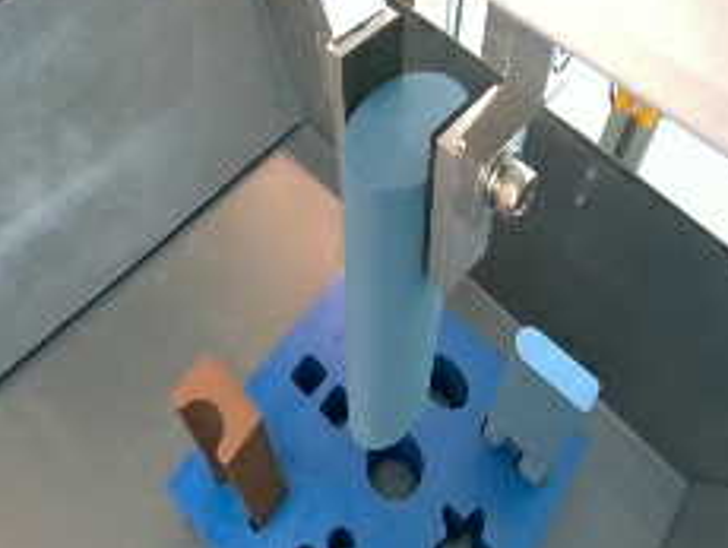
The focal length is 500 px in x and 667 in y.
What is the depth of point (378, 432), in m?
0.187
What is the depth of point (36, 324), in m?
0.454
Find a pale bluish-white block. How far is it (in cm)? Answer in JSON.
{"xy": [394, 308], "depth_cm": 14.4}
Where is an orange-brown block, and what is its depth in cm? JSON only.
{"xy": [232, 432], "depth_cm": 27.3}
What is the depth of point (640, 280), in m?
0.389
